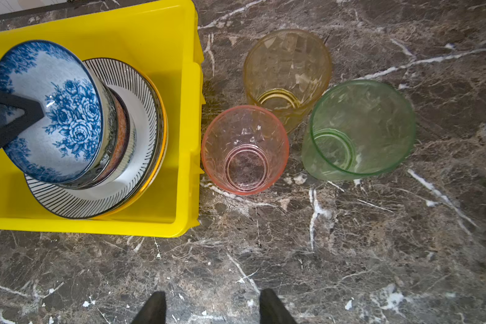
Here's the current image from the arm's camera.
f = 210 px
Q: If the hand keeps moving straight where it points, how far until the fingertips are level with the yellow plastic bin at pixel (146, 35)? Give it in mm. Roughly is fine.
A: 250
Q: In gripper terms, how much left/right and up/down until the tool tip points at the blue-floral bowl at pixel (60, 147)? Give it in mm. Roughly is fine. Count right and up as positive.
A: -166, 17
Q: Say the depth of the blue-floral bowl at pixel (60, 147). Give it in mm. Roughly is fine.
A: 229
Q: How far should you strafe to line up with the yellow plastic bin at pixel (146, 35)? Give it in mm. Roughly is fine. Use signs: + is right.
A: -80
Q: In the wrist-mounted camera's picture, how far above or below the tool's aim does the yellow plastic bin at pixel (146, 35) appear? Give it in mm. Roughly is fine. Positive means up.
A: 125
